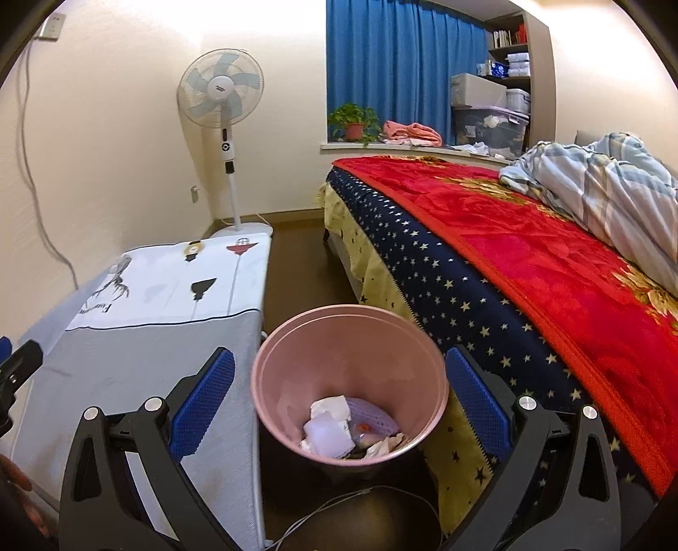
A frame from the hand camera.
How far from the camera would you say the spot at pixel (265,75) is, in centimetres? 115.7 centimetres from the camera.
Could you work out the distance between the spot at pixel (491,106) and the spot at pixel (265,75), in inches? Best guess: 76.5 inches.
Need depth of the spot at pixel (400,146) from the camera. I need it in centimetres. I'd estimate 155.1 centimetres.
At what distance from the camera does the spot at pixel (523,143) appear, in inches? Depth: 66.9 inches.
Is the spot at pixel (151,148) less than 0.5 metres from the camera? No
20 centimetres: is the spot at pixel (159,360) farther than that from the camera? Yes
